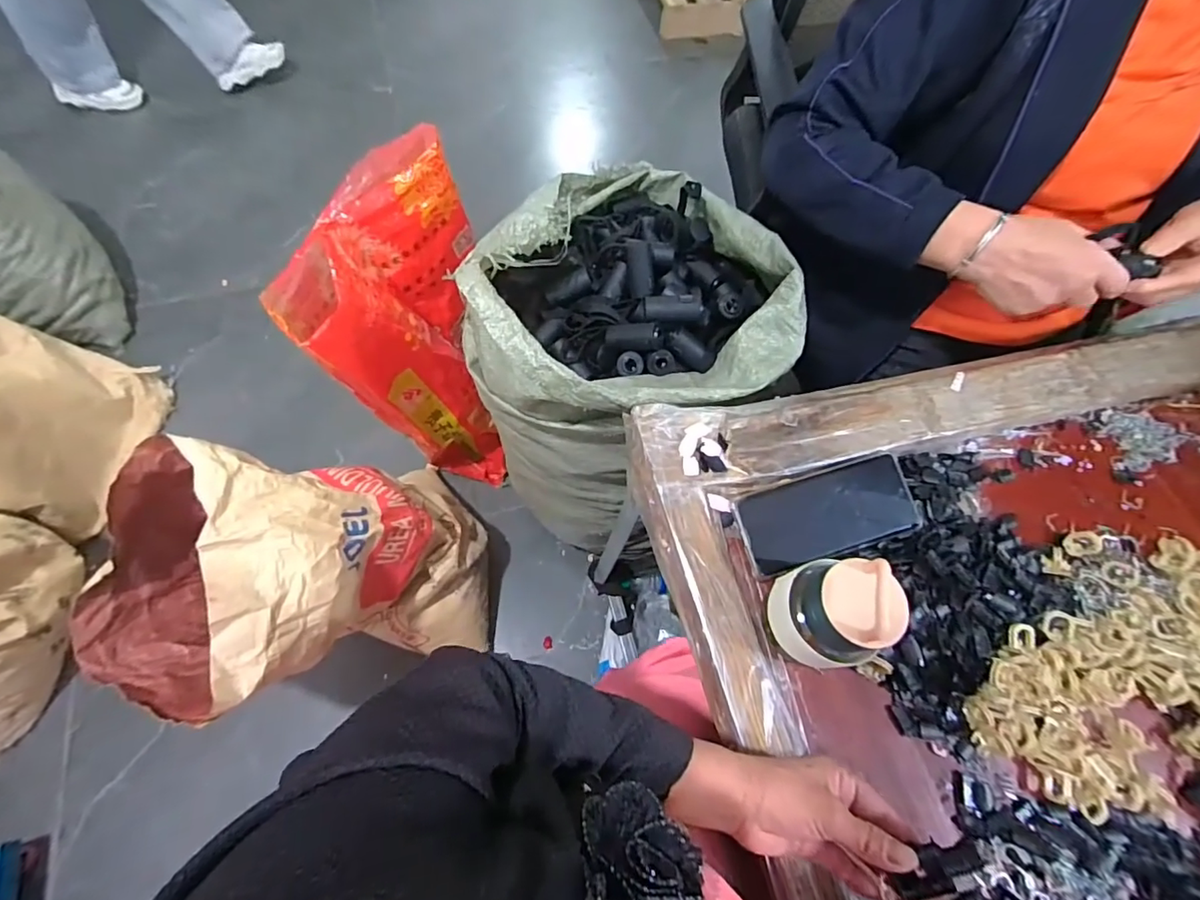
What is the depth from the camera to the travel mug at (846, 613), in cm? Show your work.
Edge pixels: (766, 613), (909, 613)
Actual size across the line of sight ≈ 11.0 cm
Size in pixels = 909 - 766 = 143 px
Focal length ≈ 520 px
Distance = focal length × actual size / size in pixels = 520 × 11.0 / 143 = 40.0 cm
